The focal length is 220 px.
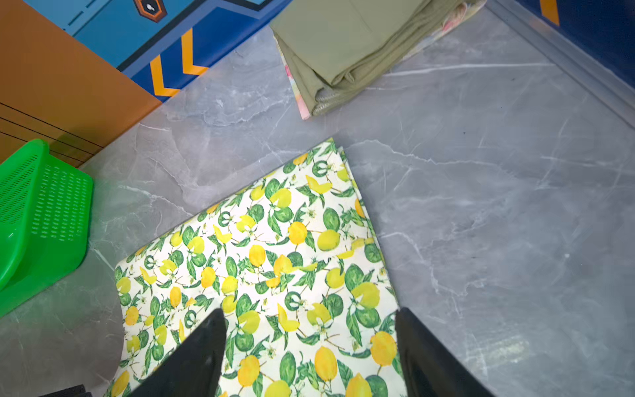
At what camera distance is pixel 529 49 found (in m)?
0.232

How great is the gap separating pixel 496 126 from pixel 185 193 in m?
0.421

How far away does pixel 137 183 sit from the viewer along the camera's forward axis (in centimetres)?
42.4

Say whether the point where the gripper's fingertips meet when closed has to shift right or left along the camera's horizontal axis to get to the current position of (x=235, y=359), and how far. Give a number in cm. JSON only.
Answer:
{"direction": "left", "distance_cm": 7.7}

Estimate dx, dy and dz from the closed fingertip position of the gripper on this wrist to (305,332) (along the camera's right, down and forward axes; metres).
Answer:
(-0.003, 0.082, 0.130)

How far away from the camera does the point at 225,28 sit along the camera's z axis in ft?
1.428

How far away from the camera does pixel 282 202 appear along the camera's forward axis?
26.0 cm

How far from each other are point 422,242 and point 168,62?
1.785 feet

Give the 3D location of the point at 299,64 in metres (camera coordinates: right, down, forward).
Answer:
(-0.014, -0.162, 0.301)

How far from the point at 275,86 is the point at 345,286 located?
29.6 cm

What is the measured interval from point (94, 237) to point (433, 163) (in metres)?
0.584

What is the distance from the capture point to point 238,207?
0.911ft

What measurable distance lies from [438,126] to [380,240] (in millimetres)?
132

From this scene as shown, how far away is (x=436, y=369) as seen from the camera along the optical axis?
64 millimetres

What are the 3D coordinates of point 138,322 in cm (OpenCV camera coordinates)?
(-23.5, 16.8, 30.5)

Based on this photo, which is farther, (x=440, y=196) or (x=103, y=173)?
(x=103, y=173)

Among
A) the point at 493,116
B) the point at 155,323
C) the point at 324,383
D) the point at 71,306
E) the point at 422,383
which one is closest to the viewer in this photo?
the point at 422,383

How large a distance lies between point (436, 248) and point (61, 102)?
696mm

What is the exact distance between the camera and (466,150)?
8.90 inches

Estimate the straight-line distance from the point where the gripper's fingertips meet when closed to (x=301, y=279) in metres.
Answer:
0.156

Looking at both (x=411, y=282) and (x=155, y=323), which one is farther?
(x=155, y=323)

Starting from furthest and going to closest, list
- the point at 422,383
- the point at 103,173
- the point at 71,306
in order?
the point at 103,173 → the point at 71,306 → the point at 422,383

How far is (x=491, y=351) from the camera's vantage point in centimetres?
17.7

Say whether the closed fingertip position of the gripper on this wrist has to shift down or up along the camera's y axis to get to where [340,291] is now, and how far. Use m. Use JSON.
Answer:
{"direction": "down", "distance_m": 0.045}

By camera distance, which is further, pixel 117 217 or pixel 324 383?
pixel 117 217

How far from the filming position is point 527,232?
0.189 m

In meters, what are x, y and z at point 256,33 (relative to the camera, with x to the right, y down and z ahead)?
(-0.100, -0.281, 0.421)
